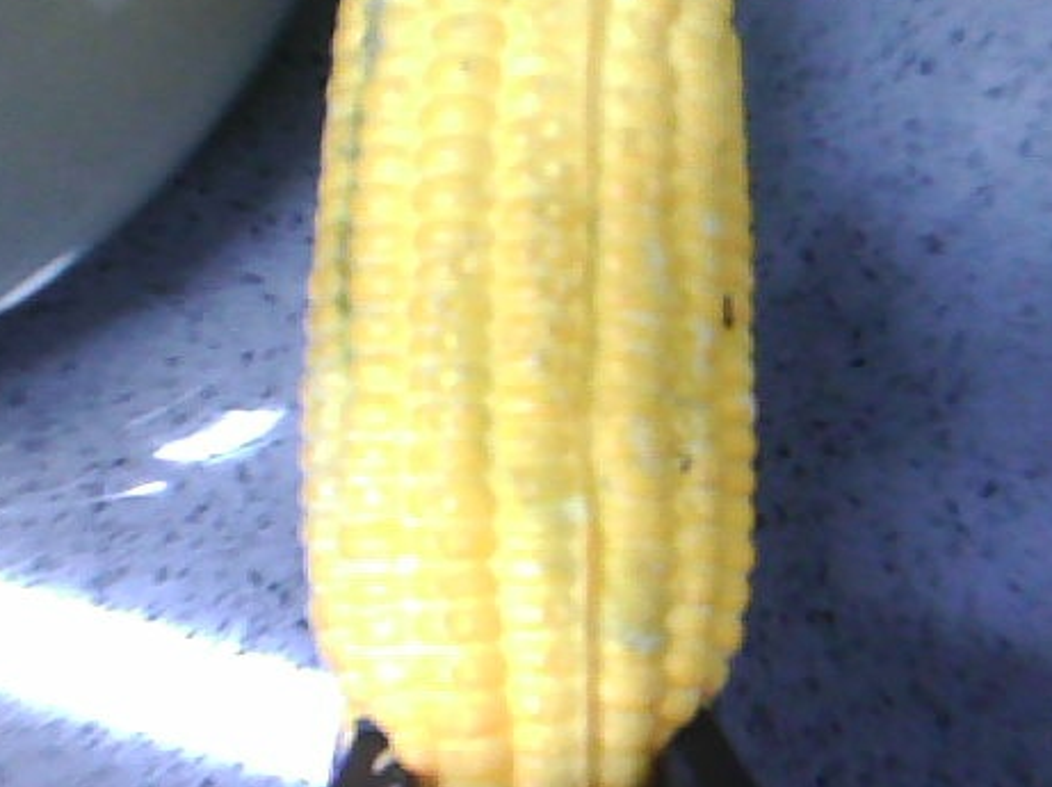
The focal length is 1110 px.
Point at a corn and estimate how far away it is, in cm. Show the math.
Location: (528, 404)
Edge pixels: (304, 513), (749, 513)
Span in the image = 749 − 304 = 445 px
True span ≈ 4.2 cm
Depth = focal length × true span / span in the image = 1110 × 4.2 / 445 = 10.5 cm
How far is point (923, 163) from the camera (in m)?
0.171
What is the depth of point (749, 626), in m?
0.172
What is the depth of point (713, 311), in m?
0.106
